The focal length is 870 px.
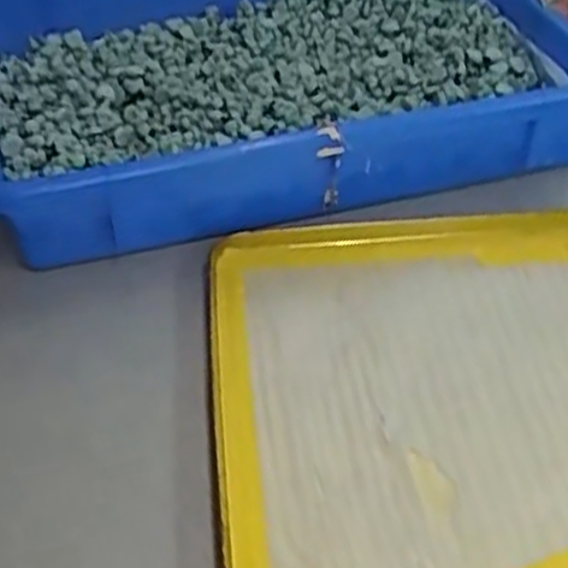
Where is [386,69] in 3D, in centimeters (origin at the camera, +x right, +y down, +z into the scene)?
(6.6, -13.5, 56.5)

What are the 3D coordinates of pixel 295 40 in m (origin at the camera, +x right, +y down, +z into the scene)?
(0.009, -0.166, 0.619)

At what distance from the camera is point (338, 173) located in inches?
19.32

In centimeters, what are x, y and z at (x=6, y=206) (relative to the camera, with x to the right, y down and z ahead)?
(-14.0, -3.8, 45.4)

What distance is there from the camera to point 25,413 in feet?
1.336

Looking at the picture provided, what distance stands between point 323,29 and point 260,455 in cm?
36.0

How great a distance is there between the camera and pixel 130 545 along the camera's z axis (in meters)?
0.352

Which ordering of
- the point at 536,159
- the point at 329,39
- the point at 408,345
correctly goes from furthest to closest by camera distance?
1. the point at 329,39
2. the point at 536,159
3. the point at 408,345

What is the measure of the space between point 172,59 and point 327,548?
1.216 ft

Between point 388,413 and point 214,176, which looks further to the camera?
point 214,176

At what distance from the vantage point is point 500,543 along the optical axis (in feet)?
1.129

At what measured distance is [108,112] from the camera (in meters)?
0.556

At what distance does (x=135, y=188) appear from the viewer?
17.68 inches

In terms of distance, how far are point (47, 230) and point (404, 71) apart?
9.67 inches

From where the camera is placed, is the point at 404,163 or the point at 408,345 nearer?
the point at 408,345

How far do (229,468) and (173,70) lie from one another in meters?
0.308

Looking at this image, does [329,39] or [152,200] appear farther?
[329,39]

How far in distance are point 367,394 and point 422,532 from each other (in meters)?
0.077

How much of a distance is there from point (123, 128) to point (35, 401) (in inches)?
8.16

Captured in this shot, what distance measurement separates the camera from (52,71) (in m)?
0.601

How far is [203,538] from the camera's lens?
0.352 m

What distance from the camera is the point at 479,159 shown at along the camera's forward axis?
1.690 ft

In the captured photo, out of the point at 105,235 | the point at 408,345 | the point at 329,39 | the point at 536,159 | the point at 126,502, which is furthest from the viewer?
the point at 329,39
